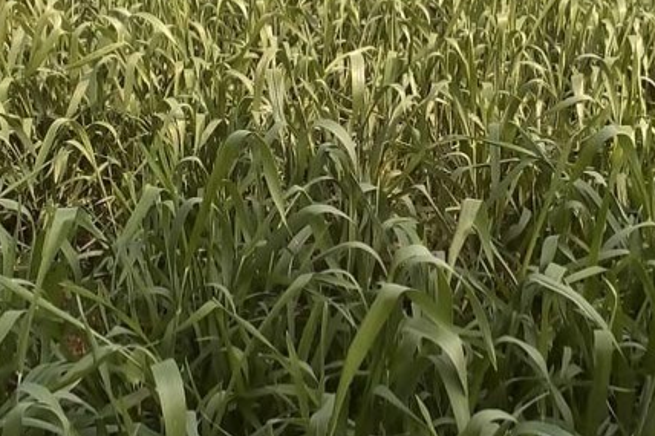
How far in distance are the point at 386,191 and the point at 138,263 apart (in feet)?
2.24

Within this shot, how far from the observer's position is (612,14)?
3.86 m

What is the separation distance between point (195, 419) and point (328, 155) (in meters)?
1.15

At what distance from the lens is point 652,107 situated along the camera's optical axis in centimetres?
342

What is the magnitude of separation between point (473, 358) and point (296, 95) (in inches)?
59.3

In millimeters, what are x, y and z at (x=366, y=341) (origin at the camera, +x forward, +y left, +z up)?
(1286, -56, -170)

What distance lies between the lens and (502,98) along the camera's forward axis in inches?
130

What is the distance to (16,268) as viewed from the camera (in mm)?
2074

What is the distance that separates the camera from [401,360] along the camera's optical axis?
1600 mm

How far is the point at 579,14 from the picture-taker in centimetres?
398

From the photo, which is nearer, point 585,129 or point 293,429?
point 293,429

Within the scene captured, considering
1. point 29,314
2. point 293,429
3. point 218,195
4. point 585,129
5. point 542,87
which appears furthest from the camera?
point 542,87

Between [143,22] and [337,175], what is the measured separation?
6.13 ft

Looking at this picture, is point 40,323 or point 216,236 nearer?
point 40,323

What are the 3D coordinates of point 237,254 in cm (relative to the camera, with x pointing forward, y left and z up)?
(216, 20, -8)

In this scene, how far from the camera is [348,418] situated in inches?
67.4

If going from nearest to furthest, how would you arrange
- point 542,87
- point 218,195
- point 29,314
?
1. point 29,314
2. point 218,195
3. point 542,87

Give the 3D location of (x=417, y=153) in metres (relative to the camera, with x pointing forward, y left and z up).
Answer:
(2.50, -0.25, 0.18)

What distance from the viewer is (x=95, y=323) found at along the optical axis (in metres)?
2.45

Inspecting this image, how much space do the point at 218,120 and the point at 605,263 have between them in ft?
3.98

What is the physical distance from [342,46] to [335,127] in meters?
2.04

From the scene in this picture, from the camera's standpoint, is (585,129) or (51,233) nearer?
(51,233)

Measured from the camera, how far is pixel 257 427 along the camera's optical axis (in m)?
1.82
